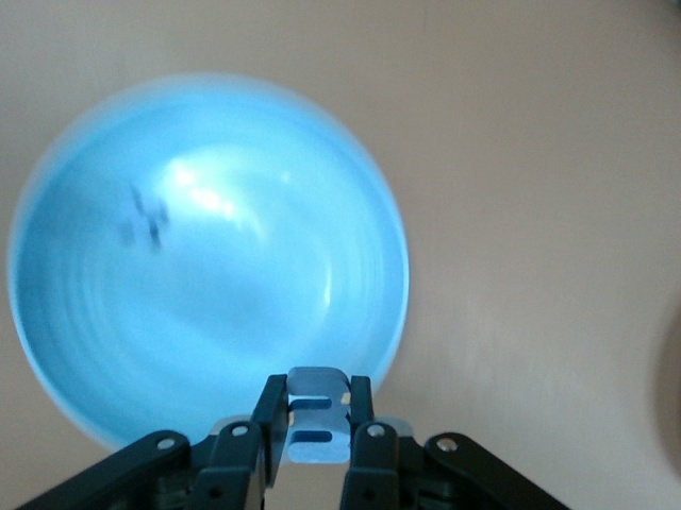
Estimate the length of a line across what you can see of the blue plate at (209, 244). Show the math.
Physical size ≈ 19.4 cm
Edge pixels: (13, 310), (392, 197)
Size in the image = √((392 − 13)² + (310 − 197)²) = 395 px
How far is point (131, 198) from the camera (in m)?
0.219
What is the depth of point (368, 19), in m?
0.240
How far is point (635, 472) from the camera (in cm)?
27.4
